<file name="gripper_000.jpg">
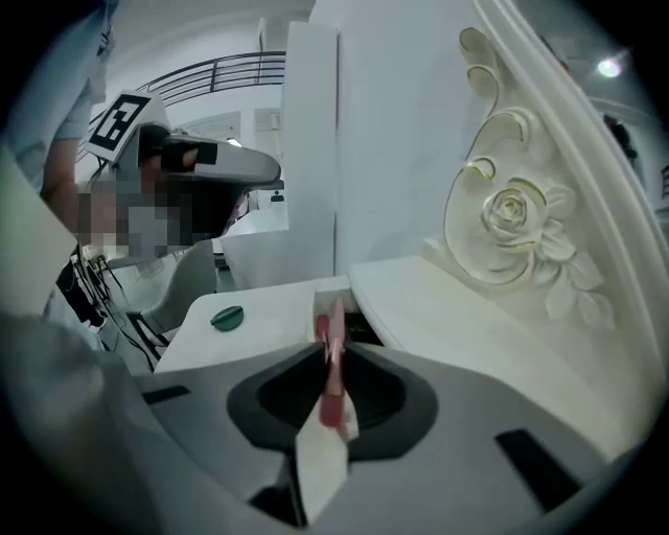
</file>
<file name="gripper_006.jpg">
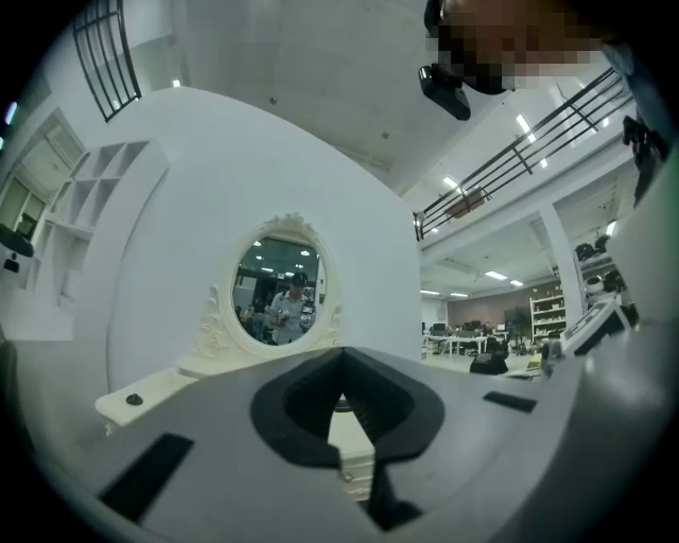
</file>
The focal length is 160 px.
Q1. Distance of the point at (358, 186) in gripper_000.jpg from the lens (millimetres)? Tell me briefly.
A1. Roughly 510 mm from the viewpoint.

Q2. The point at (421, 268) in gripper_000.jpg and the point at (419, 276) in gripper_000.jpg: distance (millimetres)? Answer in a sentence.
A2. It's about 25 mm.

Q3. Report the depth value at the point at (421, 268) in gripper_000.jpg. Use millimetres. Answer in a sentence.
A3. Its depth is about 198 mm.

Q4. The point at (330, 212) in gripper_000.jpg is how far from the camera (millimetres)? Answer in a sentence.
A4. That's 762 mm.

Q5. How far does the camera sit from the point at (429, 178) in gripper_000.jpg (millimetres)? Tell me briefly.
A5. Looks like 238 mm.

